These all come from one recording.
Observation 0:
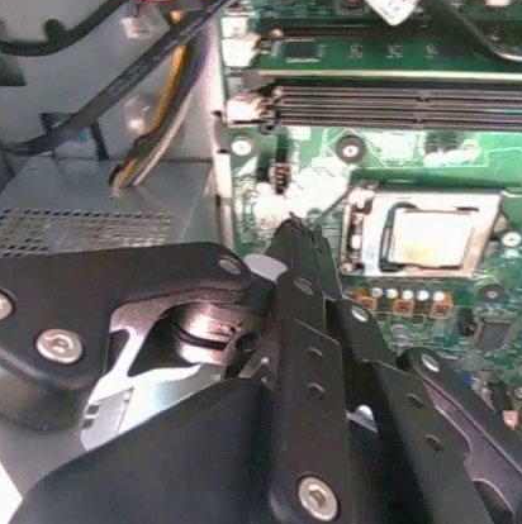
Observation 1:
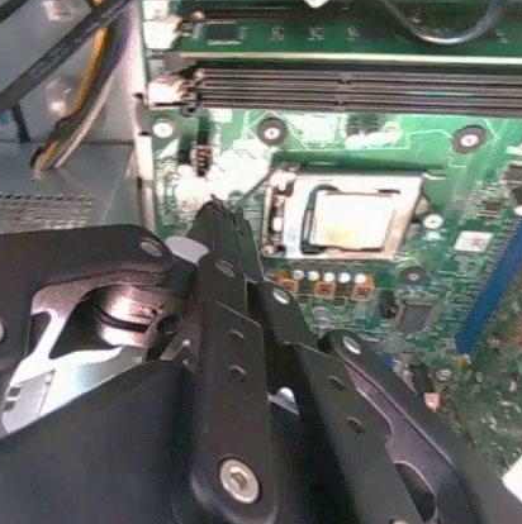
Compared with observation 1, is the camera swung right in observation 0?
No.

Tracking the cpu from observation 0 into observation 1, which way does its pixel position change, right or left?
Left.

